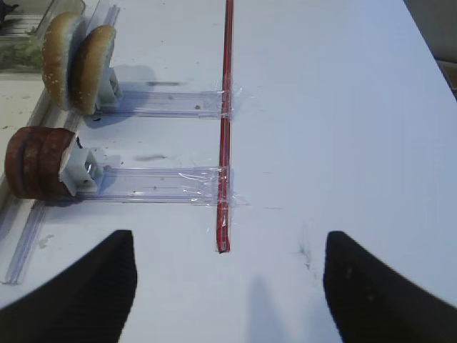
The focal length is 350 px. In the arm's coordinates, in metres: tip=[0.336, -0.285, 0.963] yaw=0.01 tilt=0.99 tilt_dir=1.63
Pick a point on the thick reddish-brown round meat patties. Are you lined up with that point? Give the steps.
Thick reddish-brown round meat patties: pixel (35, 161)
Spot straight below the gripper: (243, 338)
Error right in the picture ≈ -0.164 m
Error up in the picture ≈ 0.120 m
Picture right, in the arm's axes = (cos(yaw), sin(yaw)) = (cos(0.01), sin(0.01)) = (1.000, 0.010)
Picture up, in the arm's axes = (-sin(yaw), cos(yaw)) = (-0.010, 1.000)
Move = error right × picture right + error up × picture up = -0.164 × (1.000, 0.010) + 0.120 × (-0.010, 1.000) = (-0.165, 0.118) m
Goal = tip + move = (0.336, -0.285) + (-0.165, 0.118) = (0.171, -0.167) m
Length of the move = √((-0.165)² + 0.118²) = 0.203 m
Lined up (within 0.02 m)? 0.203 ≥ 0.02, so no
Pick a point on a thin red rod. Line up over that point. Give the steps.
Thin red rod: pixel (226, 107)
Spot straight below the gripper: (243, 338)
Error right in the picture ≈ -0.015 m
Error up in the picture ≈ 0.238 m
Picture right, in the arm's axes = (cos(yaw), sin(yaw)) = (cos(0.01), sin(0.01)) = (1.000, 0.010)
Picture up, in the arm's axes = (-sin(yaw), cos(yaw)) = (-0.010, 1.000)
Move = error right × picture right + error up × picture up = -0.015 × (1.000, 0.010) + 0.238 × (-0.010, 1.000) = (-0.017, 0.238) m
Goal = tip + move = (0.336, -0.285) + (-0.017, 0.238) = (0.319, -0.047) m
Length of the move = √((-0.017)² + 0.238²) = 0.239 m
Lined up to begin with (within 0.02 m)? 0.239 ≥ 0.02, so no
